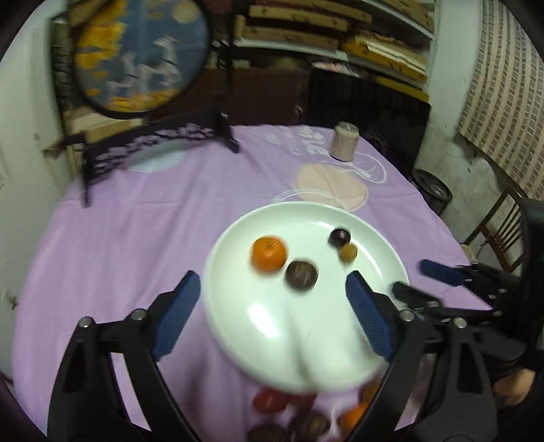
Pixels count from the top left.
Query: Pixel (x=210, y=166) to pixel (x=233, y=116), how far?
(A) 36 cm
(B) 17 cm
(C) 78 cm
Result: (C) 78 cm
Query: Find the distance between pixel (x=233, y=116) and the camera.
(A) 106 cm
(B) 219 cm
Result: (A) 106 cm
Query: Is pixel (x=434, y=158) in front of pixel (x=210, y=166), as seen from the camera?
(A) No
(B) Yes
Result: (A) No
